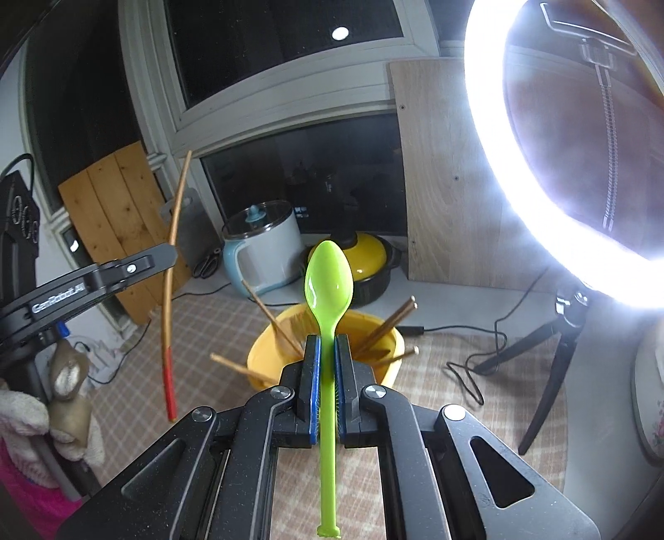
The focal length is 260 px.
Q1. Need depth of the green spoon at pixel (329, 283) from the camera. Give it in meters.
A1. 0.127 meters

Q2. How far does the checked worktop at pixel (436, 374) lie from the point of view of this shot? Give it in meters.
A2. 0.321 meters

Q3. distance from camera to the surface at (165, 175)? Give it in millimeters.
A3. 619 millimeters

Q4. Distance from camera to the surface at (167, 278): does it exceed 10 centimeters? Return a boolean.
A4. true

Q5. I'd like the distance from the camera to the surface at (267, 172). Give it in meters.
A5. 0.618 meters

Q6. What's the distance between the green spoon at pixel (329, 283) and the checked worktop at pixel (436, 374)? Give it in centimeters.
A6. 28.3 centimeters

